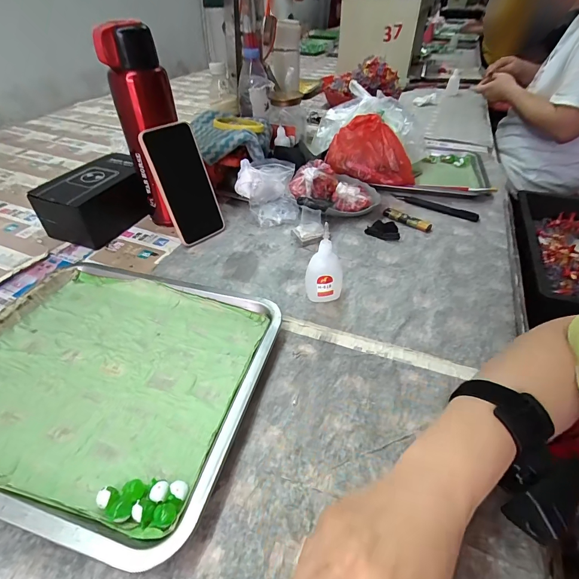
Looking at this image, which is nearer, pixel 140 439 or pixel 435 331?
pixel 140 439

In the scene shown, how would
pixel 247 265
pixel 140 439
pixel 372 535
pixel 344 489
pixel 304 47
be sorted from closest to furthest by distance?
1. pixel 372 535
2. pixel 344 489
3. pixel 140 439
4. pixel 247 265
5. pixel 304 47

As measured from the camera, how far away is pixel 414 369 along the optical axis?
34.9 cm

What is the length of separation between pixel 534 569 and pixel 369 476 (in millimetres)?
117

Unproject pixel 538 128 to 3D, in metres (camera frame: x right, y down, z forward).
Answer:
(0.636, -0.410, 0.864)

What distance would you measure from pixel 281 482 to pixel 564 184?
3.850ft

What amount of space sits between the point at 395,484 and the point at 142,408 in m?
0.230

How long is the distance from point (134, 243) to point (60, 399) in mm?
264

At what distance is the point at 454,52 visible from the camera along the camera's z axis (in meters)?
1.720

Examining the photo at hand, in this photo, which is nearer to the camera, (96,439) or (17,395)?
(96,439)

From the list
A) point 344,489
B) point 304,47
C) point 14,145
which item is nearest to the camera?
point 344,489

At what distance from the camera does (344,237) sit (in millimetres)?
525

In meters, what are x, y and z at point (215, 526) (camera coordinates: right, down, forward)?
(-0.055, 0.176, 0.251)

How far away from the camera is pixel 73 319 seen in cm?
40.3

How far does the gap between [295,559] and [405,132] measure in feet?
2.222

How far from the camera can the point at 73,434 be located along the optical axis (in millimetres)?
302

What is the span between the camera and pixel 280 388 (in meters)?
0.333

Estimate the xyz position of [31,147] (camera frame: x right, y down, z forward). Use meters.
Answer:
(-0.613, -0.337, 0.804)

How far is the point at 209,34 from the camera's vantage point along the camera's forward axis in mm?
2198

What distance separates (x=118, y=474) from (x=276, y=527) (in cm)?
13.5

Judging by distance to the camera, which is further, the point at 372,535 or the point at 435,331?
the point at 435,331

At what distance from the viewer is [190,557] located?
239 millimetres

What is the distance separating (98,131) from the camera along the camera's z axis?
0.883 meters
